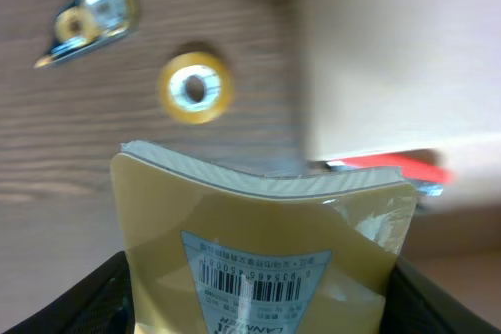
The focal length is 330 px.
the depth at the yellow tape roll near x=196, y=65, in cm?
25.2

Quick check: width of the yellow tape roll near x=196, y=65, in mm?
60

